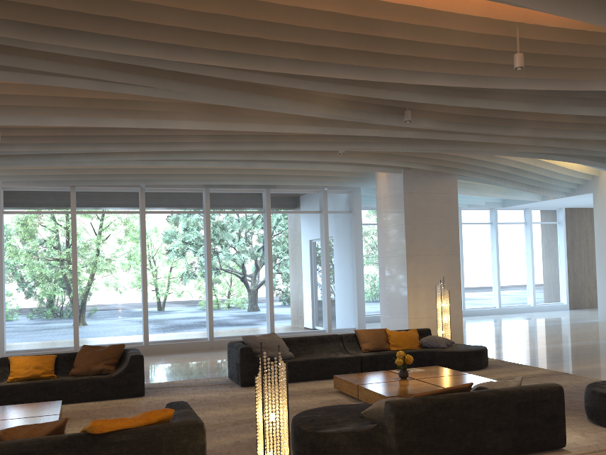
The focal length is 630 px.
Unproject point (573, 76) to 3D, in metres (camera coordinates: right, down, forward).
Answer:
(2.87, -1.60, 6.76)

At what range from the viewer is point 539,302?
21332mm

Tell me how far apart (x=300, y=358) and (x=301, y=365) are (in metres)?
0.38

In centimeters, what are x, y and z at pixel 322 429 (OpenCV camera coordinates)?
(17, 170, 522)

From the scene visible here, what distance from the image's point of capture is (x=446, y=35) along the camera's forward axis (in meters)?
6.05

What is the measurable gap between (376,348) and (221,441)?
4.42 meters

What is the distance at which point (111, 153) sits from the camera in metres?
10.0

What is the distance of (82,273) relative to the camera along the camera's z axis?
12961 mm

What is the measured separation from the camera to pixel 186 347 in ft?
43.7

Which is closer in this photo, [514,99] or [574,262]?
[514,99]

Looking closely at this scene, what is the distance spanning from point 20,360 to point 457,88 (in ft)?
21.6

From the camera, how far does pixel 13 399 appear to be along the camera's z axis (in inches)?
309

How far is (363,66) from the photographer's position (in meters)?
6.26

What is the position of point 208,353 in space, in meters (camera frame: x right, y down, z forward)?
(-1.94, 2.60, 12.85)

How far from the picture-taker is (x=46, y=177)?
40.7ft

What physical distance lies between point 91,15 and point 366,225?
14.9m

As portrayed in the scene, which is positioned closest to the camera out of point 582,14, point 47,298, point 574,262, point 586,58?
point 582,14

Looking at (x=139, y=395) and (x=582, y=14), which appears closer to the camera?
(x=582, y=14)

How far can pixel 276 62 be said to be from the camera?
233 inches

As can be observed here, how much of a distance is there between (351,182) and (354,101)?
6.59m

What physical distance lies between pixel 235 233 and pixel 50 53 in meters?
8.63

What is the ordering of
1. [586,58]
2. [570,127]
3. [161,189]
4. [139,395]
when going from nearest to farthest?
1. [586,58]
2. [139,395]
3. [570,127]
4. [161,189]
